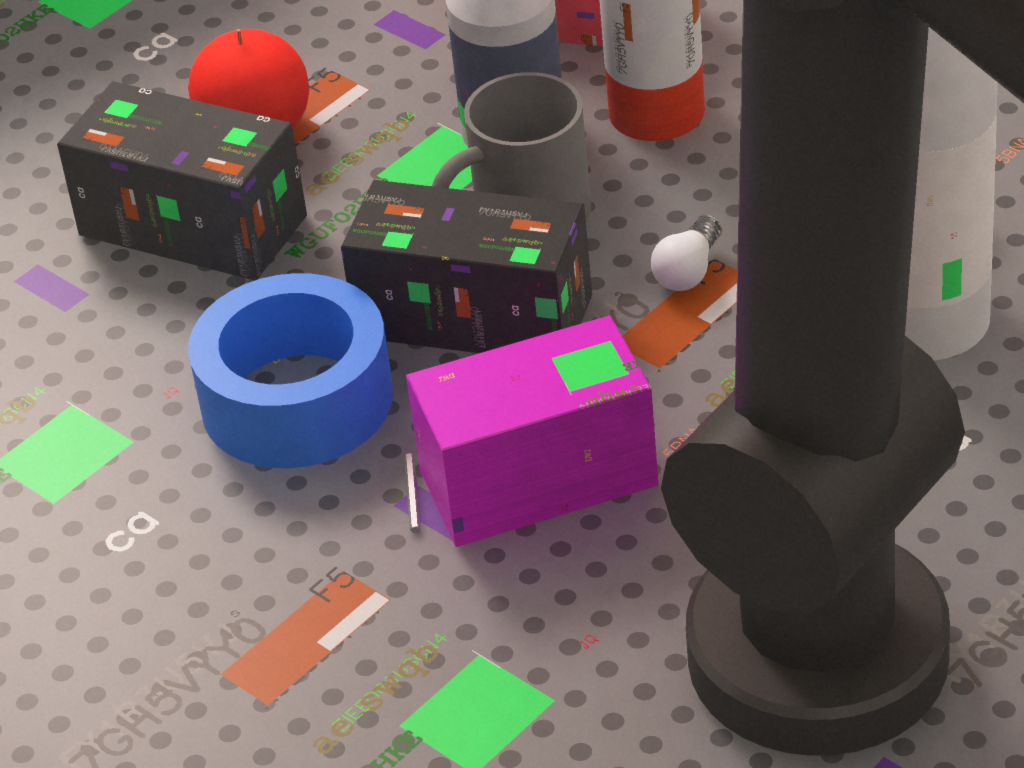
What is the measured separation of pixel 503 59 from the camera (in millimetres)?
1794

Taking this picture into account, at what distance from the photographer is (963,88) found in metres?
1.560

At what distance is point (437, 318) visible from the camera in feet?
5.611

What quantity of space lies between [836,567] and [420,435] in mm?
315

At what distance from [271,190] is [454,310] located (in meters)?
0.150

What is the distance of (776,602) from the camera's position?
4.671 ft

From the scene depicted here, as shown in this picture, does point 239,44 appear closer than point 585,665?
No

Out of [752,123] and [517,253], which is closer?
[752,123]

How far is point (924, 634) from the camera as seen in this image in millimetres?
1489

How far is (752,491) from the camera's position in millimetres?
1383

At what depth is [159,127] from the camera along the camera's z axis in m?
1.783

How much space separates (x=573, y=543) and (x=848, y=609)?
0.664ft

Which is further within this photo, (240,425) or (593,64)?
(593,64)

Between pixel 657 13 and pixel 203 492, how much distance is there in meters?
0.401

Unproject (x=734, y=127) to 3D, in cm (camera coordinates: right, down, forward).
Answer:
(13.7, -15.8, 185.3)

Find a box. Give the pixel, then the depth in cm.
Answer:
(534, 430), 157.2 cm

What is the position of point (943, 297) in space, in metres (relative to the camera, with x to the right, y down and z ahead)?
(0.238, -0.048, 1.653)

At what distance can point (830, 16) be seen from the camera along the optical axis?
3.924 ft
